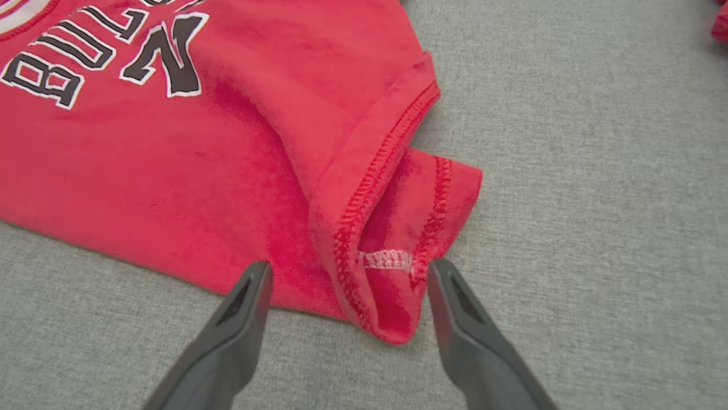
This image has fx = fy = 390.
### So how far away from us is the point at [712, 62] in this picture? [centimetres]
18.6 centimeters

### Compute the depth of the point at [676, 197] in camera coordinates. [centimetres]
14.0 centimeters

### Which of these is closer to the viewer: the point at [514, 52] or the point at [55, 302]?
The point at [55, 302]

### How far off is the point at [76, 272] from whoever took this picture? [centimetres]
14.3 centimeters

